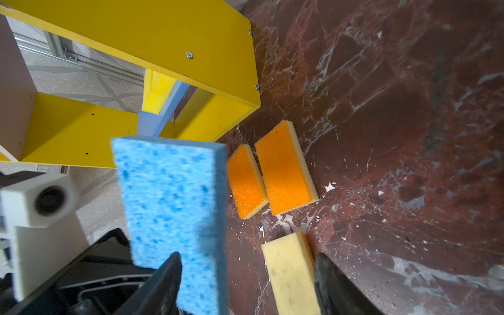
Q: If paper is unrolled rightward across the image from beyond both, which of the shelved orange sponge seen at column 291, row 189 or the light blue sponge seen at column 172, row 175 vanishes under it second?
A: The shelved orange sponge.
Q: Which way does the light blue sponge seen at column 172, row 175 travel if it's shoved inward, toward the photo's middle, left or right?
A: Right.
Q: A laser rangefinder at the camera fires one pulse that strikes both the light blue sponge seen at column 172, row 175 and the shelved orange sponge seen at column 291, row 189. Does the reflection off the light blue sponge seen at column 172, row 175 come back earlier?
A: Yes.
